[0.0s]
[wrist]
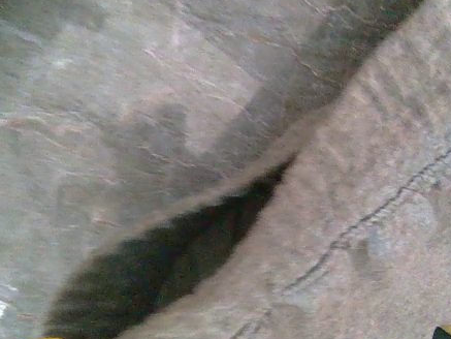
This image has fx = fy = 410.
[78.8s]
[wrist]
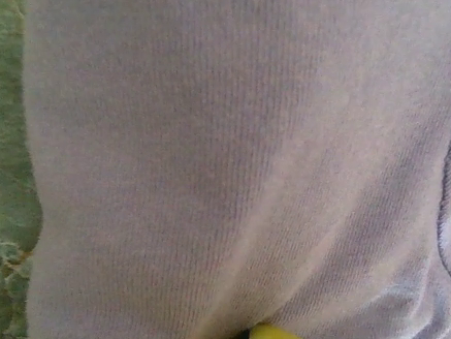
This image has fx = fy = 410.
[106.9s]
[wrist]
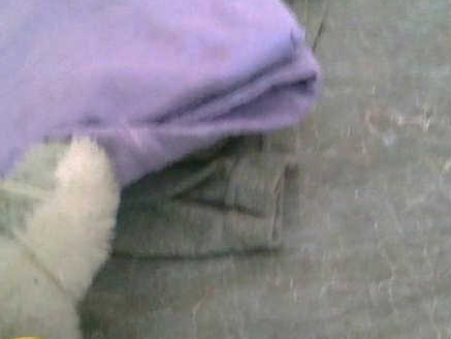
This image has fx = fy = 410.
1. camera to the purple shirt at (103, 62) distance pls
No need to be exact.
Roughly 179 millimeters
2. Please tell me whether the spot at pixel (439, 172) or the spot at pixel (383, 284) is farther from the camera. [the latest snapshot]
The spot at pixel (439, 172)
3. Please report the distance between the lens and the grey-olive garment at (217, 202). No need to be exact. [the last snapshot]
Roughly 185 millimeters
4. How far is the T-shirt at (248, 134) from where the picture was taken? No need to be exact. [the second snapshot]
Roughly 68 millimeters
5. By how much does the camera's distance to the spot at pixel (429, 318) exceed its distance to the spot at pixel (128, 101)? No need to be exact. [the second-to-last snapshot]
Roughly 46 millimeters
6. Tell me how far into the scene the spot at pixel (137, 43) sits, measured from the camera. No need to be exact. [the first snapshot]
Roughly 158 millimeters
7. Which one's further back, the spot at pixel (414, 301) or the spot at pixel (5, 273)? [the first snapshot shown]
The spot at pixel (414, 301)
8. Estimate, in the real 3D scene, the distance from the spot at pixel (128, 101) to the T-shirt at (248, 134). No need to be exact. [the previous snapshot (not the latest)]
Roughly 20 millimeters
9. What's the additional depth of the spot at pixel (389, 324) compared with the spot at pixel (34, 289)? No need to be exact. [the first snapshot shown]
Roughly 26 millimeters
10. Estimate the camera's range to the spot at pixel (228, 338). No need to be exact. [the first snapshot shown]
Roughly 140 millimeters
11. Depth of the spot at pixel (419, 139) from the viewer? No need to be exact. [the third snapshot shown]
Roughly 216 millimeters
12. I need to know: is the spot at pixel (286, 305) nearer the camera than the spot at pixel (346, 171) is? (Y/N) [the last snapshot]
Y
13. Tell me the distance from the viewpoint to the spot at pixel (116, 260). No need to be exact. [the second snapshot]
Roughly 68 millimeters
